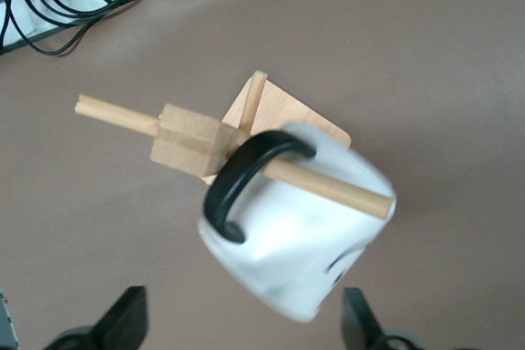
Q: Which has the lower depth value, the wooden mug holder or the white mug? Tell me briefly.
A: the wooden mug holder
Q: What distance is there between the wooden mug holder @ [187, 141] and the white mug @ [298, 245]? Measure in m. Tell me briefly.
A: Just about 0.081 m.
